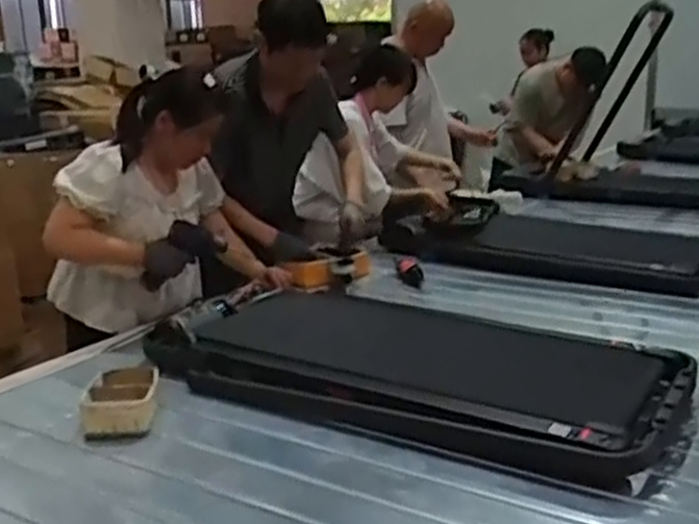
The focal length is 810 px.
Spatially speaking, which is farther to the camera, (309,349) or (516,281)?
(516,281)

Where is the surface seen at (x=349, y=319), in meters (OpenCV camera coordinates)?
(0.000, 0.148, 2.079)

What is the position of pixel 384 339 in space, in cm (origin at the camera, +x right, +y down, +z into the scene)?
(8.9, 19.3, 201.4)

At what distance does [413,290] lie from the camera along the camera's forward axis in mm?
2639

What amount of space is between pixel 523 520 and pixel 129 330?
1.204 m

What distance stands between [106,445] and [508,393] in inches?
33.90

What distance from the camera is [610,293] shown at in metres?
2.582

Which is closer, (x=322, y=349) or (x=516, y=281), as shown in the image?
(x=322, y=349)

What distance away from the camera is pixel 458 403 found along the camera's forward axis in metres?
1.493

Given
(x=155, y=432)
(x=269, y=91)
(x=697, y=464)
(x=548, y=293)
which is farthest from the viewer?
(x=548, y=293)

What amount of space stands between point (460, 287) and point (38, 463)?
172.6cm

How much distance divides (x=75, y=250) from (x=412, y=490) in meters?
1.176

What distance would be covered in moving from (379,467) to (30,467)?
635 millimetres

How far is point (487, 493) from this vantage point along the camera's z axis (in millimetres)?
1278

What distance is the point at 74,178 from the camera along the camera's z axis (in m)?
2.043

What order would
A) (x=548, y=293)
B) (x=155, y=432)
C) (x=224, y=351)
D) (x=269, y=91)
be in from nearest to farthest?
(x=155, y=432) < (x=224, y=351) < (x=269, y=91) < (x=548, y=293)

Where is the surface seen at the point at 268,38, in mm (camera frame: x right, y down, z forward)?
(-232, -639, 2327)

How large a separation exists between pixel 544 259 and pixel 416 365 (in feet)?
3.153

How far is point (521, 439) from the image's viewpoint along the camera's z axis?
1407 millimetres

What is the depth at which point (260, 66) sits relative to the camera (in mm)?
2404

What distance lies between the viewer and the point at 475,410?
146.0cm

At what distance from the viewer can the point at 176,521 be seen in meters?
1.357
